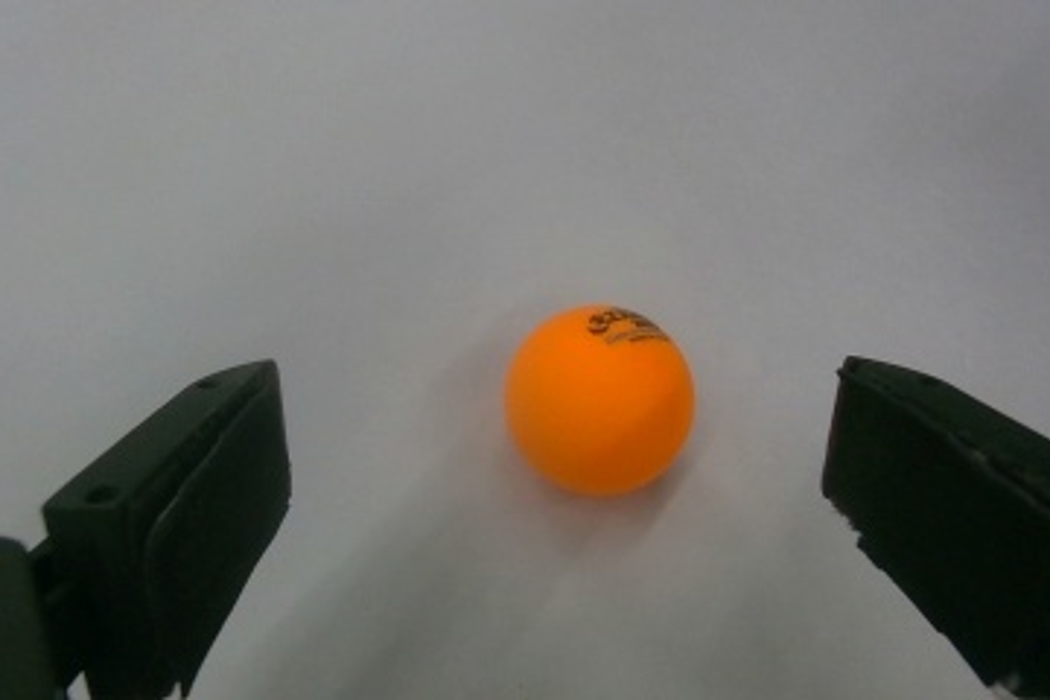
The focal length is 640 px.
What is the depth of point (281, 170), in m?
0.194
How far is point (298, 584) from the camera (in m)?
0.130
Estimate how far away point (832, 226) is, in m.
0.201
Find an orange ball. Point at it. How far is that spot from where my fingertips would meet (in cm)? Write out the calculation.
Where the fingertips would meet: pixel (547, 392), depth ≈ 11.4 cm
Orange ball: pixel (599, 380), depth ≈ 11.9 cm
Ahead = object depth - fingertip depth = 11.9 - 11.4 = 0.5 cm
Right of the fingertips ≈ 1.0 cm
Down from the fingertips ≈ -0.2 cm
Distance = sqrt(ahead^2 + right^2 + down^2) = sqrt(0.5^2 + 1.0^2 + (-0.2)^2) = 1.1 cm
